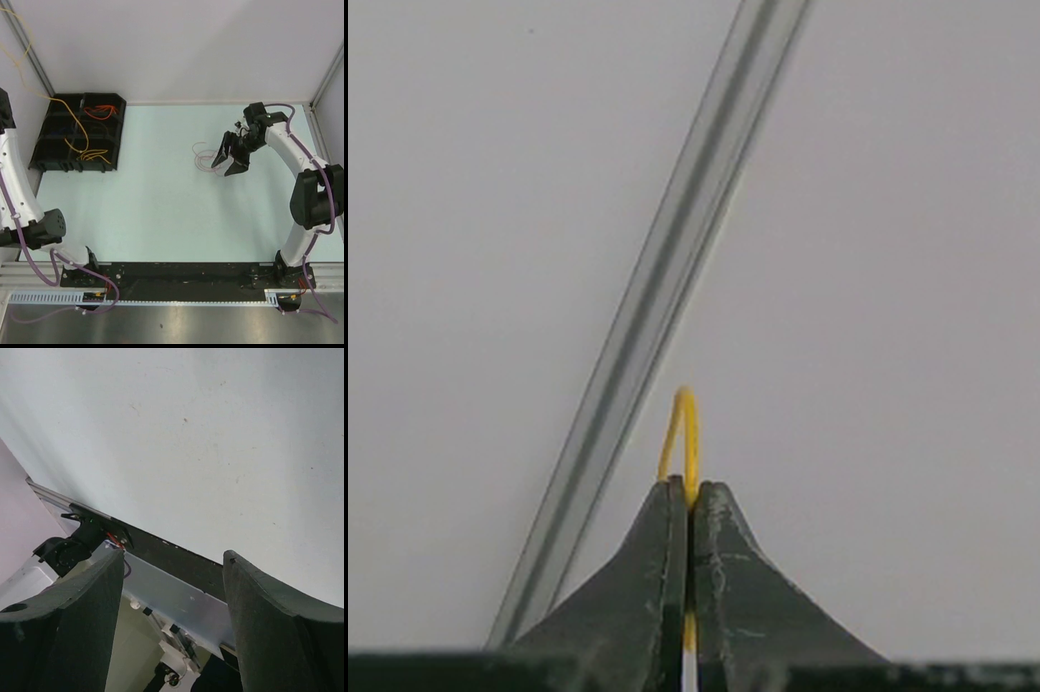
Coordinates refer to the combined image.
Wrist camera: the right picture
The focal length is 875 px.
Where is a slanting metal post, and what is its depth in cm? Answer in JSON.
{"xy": [717, 197], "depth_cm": 51.0}
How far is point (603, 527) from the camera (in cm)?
62.5
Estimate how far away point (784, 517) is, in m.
0.572
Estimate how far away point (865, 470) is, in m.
0.547
